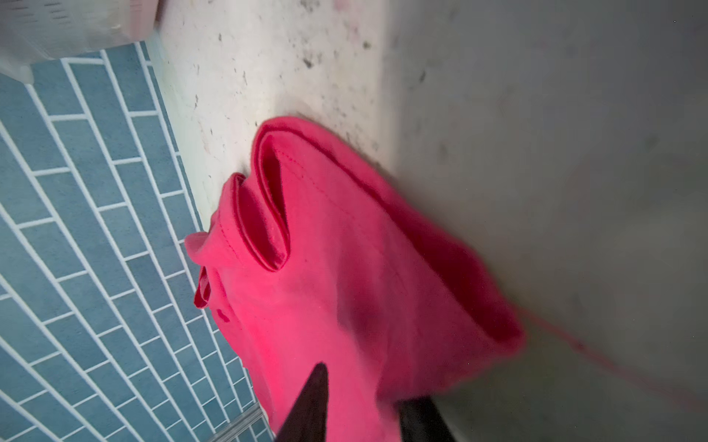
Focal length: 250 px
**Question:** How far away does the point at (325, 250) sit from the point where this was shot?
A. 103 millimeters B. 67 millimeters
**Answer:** A.

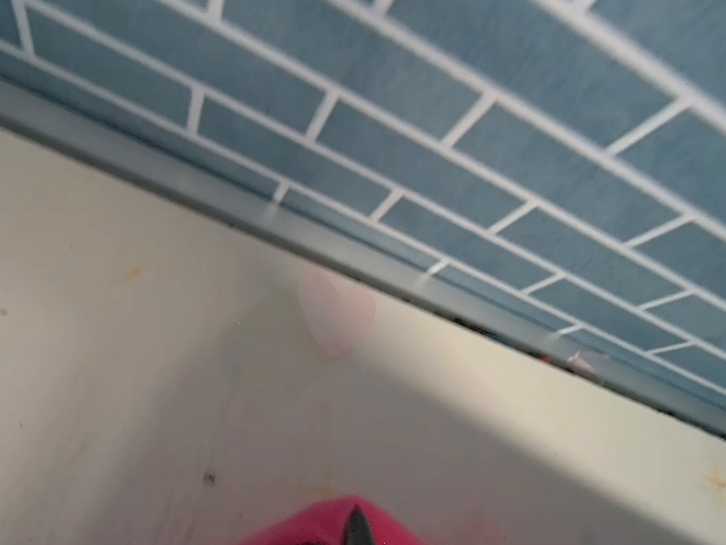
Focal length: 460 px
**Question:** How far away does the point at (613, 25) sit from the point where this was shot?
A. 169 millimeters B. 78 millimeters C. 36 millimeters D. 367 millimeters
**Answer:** A.

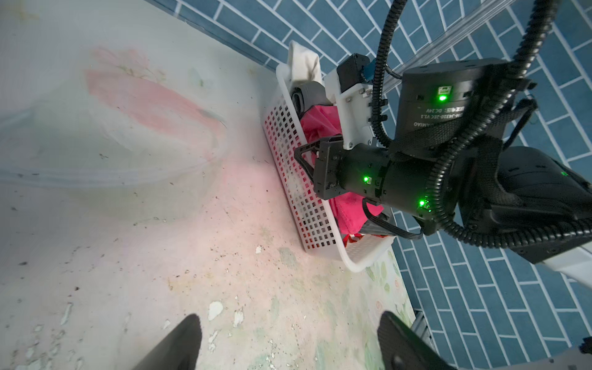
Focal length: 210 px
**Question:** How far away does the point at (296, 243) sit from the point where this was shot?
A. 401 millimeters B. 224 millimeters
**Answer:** A.

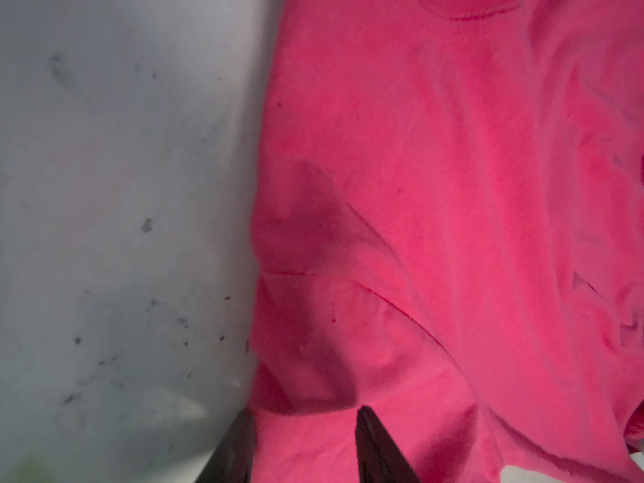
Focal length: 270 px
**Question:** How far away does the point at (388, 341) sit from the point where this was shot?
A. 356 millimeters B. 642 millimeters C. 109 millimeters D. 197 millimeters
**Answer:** C.

